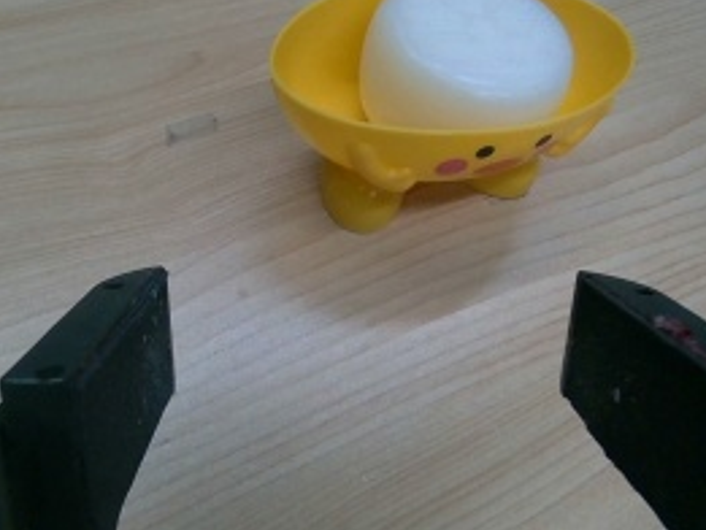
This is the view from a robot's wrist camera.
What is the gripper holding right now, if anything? Nothing
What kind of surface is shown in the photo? A light wood-grain surface
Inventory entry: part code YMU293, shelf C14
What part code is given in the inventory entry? YMU293
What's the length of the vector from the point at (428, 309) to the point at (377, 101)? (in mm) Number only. 71
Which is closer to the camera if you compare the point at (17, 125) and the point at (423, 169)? point at (423, 169)
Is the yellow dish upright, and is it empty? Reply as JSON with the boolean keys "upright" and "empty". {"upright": true, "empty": false}
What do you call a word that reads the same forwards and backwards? A palindrome
